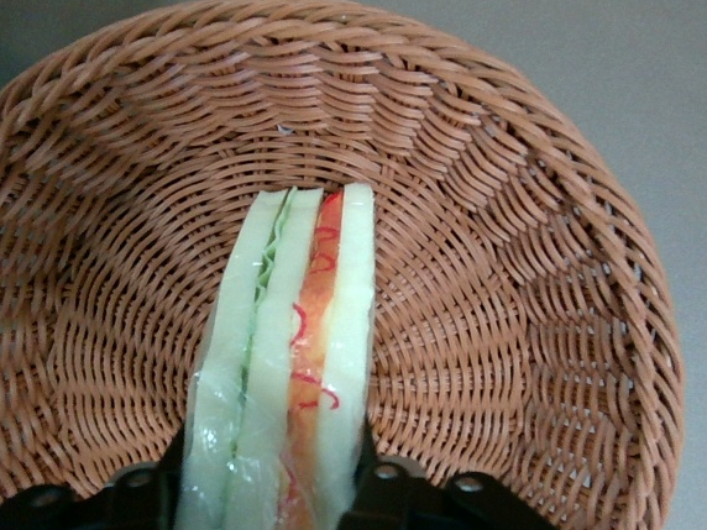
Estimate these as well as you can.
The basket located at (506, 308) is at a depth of 0.206 m.
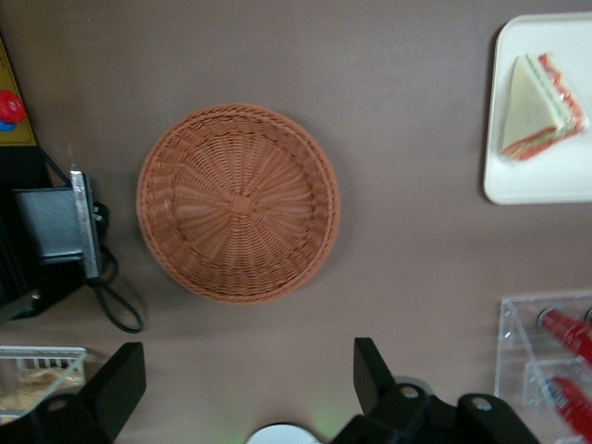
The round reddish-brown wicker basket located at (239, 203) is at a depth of 0.554 m.
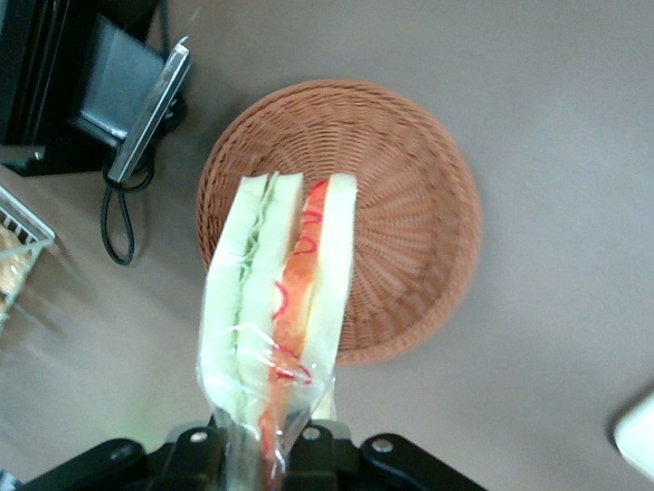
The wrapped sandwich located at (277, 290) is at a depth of 0.151 m.
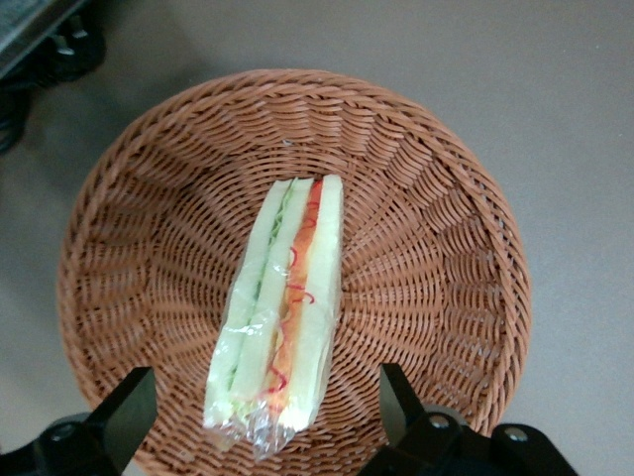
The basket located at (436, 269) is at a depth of 0.264 m.
